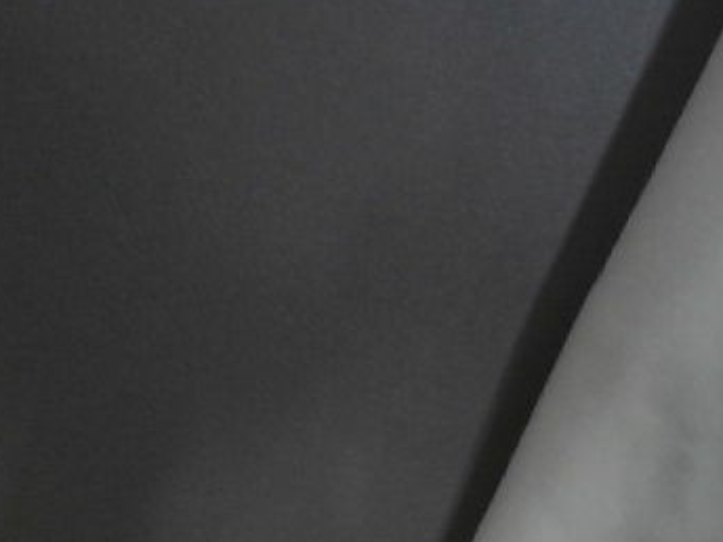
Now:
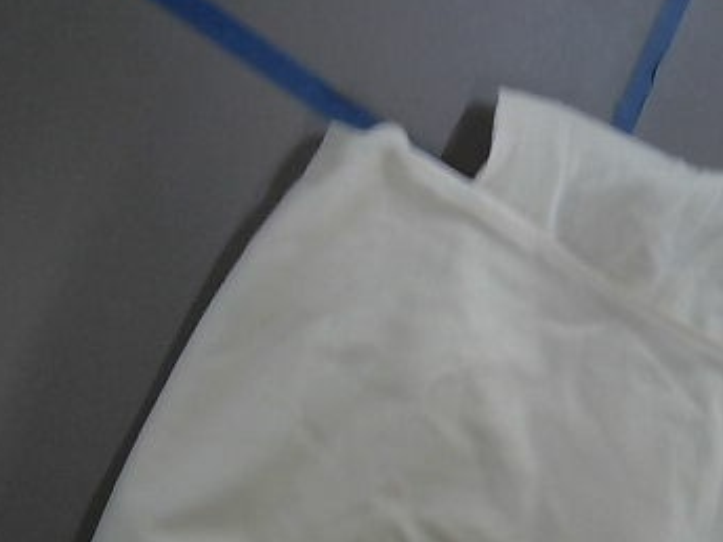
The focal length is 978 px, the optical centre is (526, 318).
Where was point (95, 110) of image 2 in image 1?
out of view
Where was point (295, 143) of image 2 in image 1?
out of view
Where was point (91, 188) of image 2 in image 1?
out of view
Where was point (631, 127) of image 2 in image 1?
out of view
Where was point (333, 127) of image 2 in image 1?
out of view
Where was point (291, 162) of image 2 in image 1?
out of view
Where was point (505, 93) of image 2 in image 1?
out of view
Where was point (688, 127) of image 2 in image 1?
out of view
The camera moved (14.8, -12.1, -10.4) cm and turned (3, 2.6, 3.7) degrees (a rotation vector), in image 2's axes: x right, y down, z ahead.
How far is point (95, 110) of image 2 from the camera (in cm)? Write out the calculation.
Match in image 1: out of view, so can't triangulate
Depth ≈ 27.4 cm
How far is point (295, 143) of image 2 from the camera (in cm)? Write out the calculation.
Match in image 1: out of view, so can't triangulate
Depth ≈ 30.1 cm
